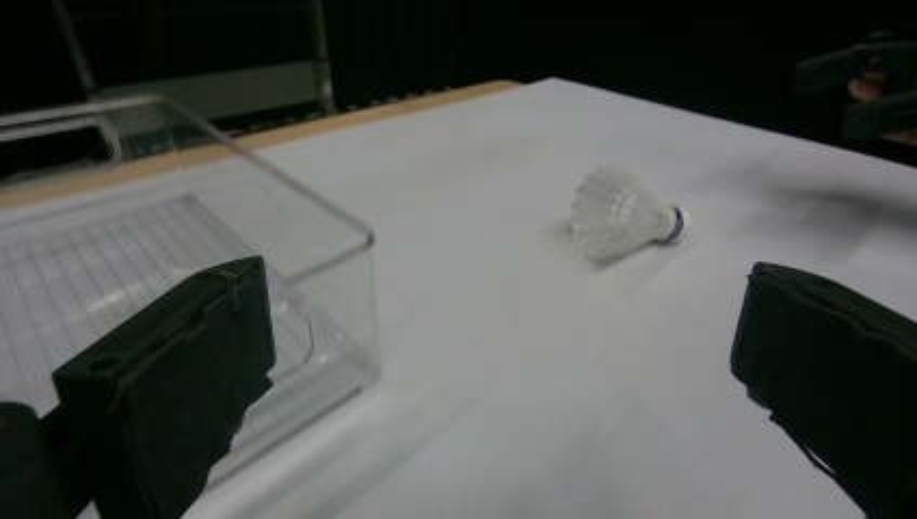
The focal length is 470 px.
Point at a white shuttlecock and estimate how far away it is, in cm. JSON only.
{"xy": [613, 219], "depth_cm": 31.3}
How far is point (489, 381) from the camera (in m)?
0.23
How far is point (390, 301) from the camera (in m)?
0.27
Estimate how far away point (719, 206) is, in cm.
39.3
